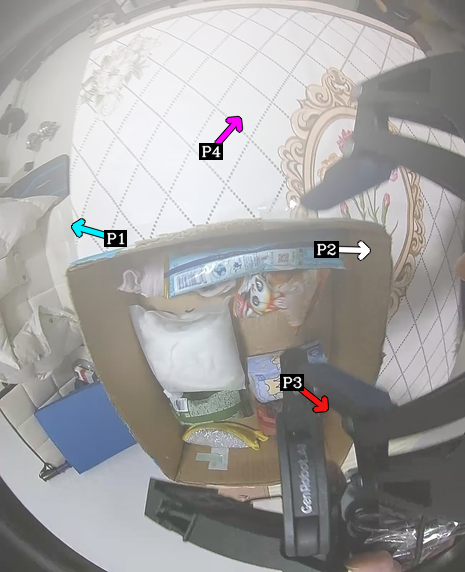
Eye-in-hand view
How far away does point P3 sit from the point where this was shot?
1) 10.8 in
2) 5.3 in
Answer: 1
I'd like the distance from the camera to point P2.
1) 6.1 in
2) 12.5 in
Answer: 1
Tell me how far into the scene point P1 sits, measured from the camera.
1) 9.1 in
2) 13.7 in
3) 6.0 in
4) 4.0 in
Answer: 1
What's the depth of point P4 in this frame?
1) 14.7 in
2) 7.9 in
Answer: 2
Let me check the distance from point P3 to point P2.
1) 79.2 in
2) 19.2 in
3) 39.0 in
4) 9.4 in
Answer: 4
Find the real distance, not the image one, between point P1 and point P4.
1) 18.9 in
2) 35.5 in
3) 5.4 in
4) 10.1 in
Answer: 4
